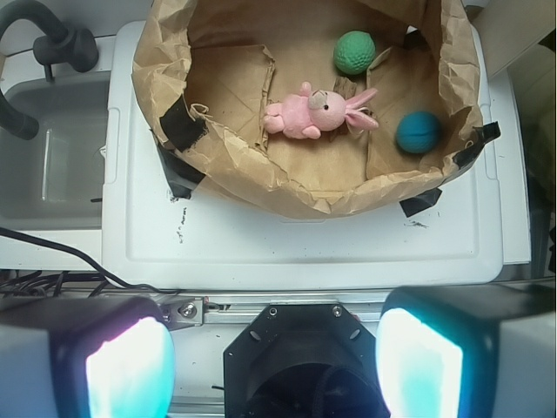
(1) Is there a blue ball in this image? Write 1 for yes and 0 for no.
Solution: 1
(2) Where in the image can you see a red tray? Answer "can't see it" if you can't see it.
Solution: can't see it
